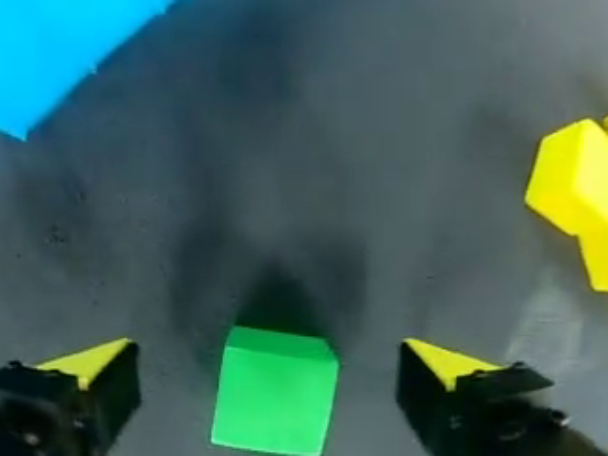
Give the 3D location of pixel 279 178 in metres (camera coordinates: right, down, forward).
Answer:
(-0.008, -0.016, 0.124)

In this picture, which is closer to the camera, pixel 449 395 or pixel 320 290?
pixel 449 395

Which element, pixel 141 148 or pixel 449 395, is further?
pixel 141 148

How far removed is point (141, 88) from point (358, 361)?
0.117m

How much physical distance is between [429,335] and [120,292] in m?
0.102

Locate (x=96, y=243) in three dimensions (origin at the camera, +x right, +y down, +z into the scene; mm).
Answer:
(-69, 6, 119)

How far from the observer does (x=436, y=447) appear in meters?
0.081

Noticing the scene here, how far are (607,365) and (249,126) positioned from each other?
177mm

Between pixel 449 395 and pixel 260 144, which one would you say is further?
pixel 260 144

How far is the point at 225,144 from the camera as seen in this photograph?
124 millimetres

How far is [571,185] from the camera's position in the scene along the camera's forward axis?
107 mm

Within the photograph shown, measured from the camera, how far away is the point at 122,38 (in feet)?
0.401

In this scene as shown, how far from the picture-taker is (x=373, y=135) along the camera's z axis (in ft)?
0.417

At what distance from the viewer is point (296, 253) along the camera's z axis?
123 millimetres

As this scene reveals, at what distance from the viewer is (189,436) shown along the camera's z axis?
0.117m

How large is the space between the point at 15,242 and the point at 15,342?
3.8 centimetres

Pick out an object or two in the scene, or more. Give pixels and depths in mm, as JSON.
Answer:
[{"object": "green cube", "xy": [274, 395], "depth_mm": 91}]

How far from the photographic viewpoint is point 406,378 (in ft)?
0.329
